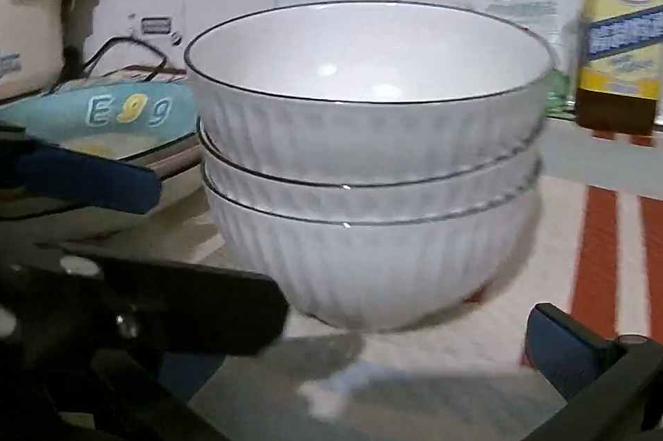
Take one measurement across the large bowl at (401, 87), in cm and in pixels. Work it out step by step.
True size: about 9.6 cm
Opposite edges: (194, 92), (545, 92)
Size in the image = 545 - 194 = 351 px
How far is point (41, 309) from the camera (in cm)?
6.7
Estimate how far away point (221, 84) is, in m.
0.126
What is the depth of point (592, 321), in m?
0.182
